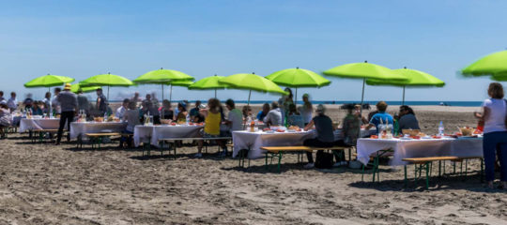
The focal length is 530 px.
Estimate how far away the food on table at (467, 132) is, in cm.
852.0
